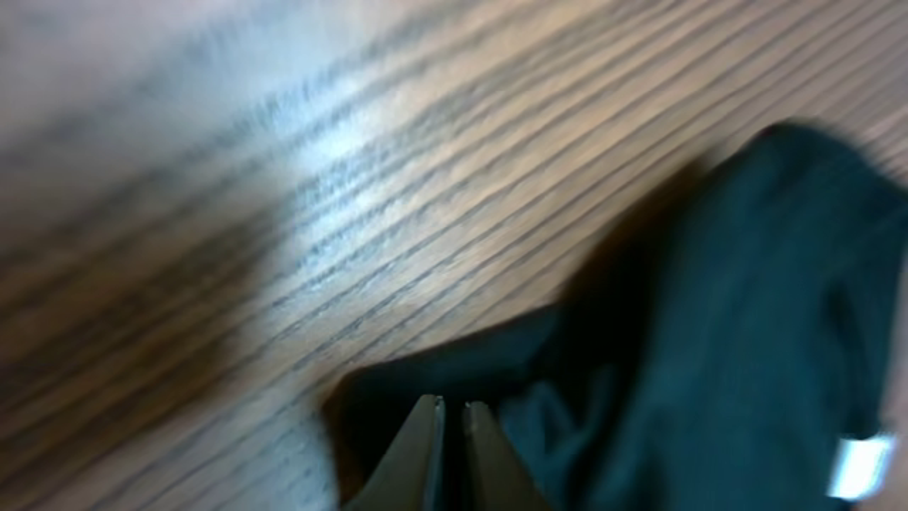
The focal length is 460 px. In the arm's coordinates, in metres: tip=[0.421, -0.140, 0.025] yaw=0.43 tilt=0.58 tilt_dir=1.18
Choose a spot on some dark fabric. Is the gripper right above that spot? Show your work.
Dark fabric: at (678, 388)
Spot straight below the gripper: (402, 375)
Gap right in the image ≈ 0.069 m
Gap up in the image ≈ -0.003 m
Image right, in the arm's axes = (cos(yaw), sin(yaw)) = (cos(0.43), sin(0.43)) = (0.909, 0.417)
Image up, in the arm's axes = (-sin(yaw), cos(yaw)) = (-0.417, 0.909)
Move = gap right * image right + gap up * image up = 0.069 * (0.909, 0.417) + (-0.003) * (-0.417, 0.909) = (0.064, 0.026) m
Target = tip + move = (0.421, -0.140) + (0.064, 0.026) = (0.485, -0.114) m
Length of the move = sqrt(0.064^2 + 0.026^2) = 0.069 m
Lined up (within 0.02 m)? 0.069 >= 0.02, so no
